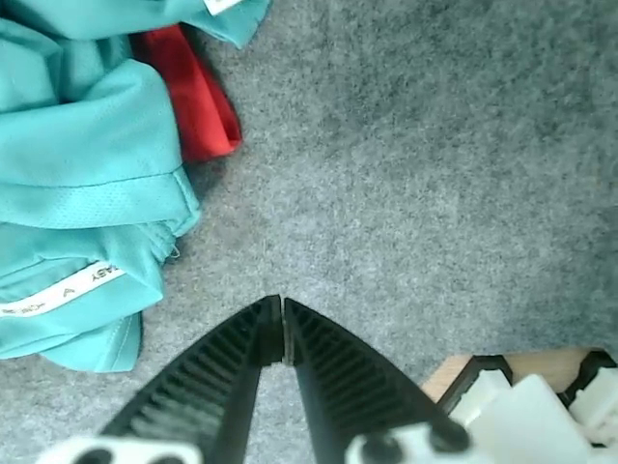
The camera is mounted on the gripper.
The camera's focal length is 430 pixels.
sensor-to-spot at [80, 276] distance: 0.181 metres.
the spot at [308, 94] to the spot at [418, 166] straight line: 0.054 metres.
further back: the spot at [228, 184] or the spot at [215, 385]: The spot at [228, 184].
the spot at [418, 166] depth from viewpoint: 0.182 metres.
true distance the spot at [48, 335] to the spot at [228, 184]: 0.107 metres.
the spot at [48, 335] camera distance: 0.197 metres.
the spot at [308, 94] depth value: 0.176 metres.
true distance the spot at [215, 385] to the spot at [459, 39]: 0.151 metres.
